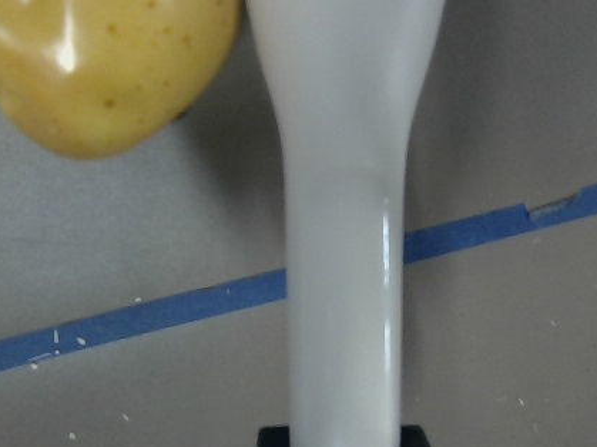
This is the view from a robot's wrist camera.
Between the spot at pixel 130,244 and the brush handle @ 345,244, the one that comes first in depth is the brush handle @ 345,244.
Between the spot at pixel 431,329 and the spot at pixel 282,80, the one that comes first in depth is the spot at pixel 282,80.
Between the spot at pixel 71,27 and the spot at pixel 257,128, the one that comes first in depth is the spot at pixel 71,27.
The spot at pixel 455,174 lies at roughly 18.2 centimetres from the camera.
